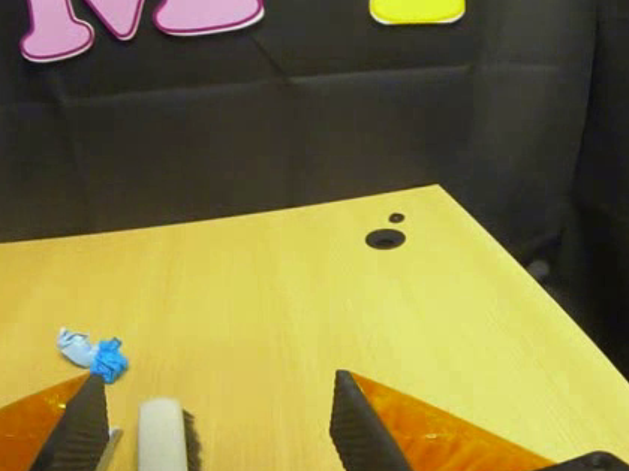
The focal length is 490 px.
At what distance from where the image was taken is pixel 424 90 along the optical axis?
0.673 metres

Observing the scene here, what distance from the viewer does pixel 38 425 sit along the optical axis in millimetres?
104

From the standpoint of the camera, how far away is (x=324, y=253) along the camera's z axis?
2.072 feet

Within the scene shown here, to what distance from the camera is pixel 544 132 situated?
75.9 centimetres

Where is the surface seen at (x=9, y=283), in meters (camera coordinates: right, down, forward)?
(-0.423, 0.090, 0.575)

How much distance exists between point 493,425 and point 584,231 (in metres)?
0.627

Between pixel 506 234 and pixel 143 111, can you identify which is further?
pixel 506 234

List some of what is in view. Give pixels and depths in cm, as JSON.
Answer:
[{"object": "trash", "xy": [92, 353], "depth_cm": 43.6}, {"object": "desk", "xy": [300, 302], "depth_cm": 53.5}]

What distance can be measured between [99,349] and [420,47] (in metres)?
0.606

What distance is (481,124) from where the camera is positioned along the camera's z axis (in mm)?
725

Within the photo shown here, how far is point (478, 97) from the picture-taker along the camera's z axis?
697 mm

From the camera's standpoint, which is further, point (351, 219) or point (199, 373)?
point (351, 219)

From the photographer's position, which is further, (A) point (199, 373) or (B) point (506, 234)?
(B) point (506, 234)

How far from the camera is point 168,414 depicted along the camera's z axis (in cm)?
32.8

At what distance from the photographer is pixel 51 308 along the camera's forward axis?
0.524m

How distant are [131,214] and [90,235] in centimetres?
8.4

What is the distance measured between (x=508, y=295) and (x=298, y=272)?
25.7 cm

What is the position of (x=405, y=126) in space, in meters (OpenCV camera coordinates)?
(0.142, -0.182, 0.700)
